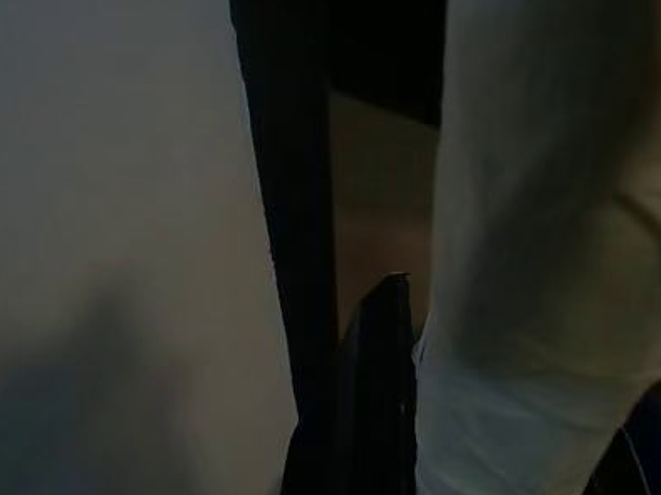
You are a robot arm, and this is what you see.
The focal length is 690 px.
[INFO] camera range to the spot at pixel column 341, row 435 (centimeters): 7.4
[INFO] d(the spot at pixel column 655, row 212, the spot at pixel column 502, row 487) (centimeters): 2.8
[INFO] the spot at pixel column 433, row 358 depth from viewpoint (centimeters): 6.1
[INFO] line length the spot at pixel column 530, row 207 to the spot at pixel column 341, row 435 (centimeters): 3.4
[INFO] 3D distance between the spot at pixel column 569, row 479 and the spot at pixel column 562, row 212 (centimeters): 2.5
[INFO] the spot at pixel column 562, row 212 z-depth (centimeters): 5.2
